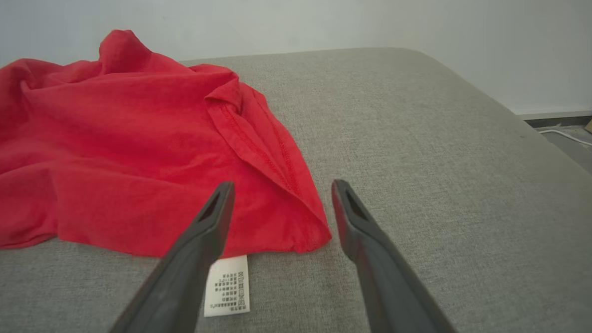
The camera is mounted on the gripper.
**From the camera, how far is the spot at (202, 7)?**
Roughly 46.6 cm from the viewpoint.

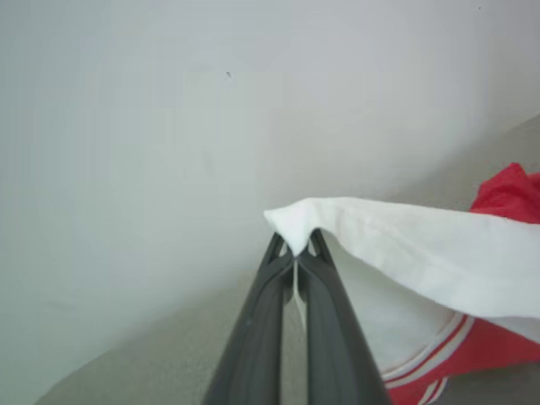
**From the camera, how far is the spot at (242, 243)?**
Roughly 48.9 cm from the viewpoint.

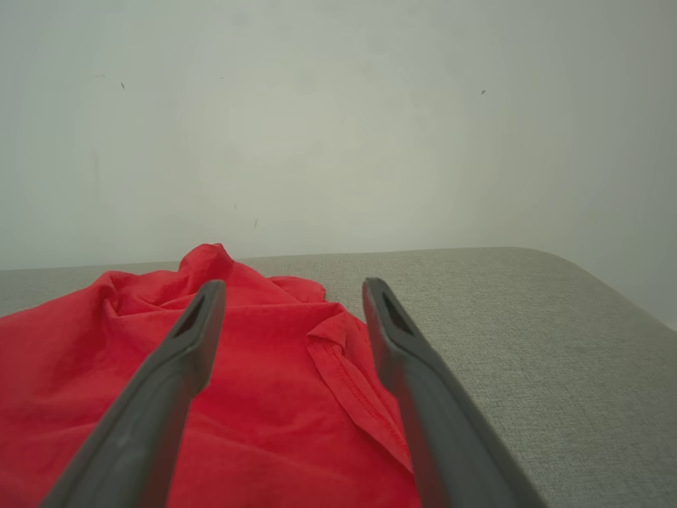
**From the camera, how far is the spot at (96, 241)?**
Roughly 59.4 cm from the viewpoint.

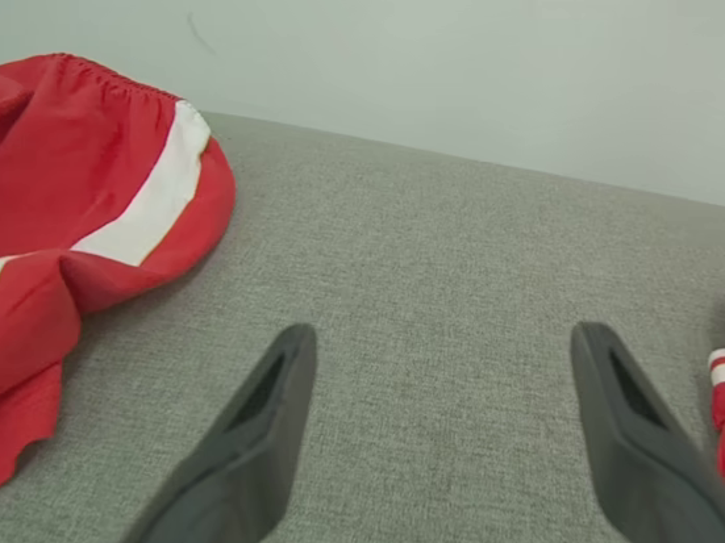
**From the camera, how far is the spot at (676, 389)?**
Roughly 24.1 cm from the viewpoint.

